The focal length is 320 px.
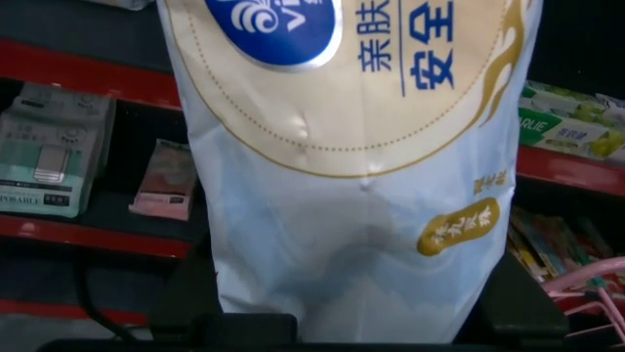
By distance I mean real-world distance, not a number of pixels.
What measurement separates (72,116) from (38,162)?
0.376 ft

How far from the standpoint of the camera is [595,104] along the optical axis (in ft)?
1.50

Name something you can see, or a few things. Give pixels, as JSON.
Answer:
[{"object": "cart", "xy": [589, 272]}, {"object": "upright large tissue pack", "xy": [361, 196]}]

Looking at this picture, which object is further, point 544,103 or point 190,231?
point 190,231

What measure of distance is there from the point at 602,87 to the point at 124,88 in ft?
2.31

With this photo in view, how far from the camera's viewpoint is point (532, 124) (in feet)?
1.34

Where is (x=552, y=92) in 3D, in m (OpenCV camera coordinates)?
(0.348, -0.120, 0.450)

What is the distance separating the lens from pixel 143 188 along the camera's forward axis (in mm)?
697

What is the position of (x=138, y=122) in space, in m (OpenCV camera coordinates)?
(-0.433, -0.136, 0.803)

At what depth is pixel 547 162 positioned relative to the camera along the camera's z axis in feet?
1.44

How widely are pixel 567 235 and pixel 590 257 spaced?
0.08 metres

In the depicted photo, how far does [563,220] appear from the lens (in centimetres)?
94.8

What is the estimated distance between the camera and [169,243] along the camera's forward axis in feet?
2.22

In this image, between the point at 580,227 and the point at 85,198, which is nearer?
the point at 85,198

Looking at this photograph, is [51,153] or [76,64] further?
[51,153]

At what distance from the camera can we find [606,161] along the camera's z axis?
0.45 meters

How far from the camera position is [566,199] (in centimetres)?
93.9

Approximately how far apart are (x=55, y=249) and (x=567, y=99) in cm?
129.9
